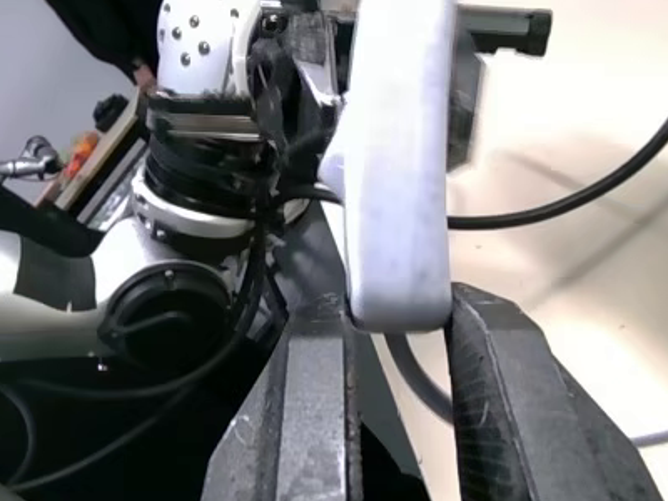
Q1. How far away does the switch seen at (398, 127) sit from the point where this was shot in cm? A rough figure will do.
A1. 9 cm from the camera.

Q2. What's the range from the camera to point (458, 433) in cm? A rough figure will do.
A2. That's 8 cm.

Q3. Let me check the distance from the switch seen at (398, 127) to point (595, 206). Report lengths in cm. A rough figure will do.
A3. 22 cm or so.

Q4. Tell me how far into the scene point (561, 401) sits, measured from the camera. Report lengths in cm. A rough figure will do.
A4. I'd say 7 cm.

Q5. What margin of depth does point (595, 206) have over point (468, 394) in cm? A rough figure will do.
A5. Around 20 cm deeper.

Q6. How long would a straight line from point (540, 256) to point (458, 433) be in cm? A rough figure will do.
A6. 23 cm or so.

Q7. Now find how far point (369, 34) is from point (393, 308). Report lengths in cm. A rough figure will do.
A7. About 4 cm apart.

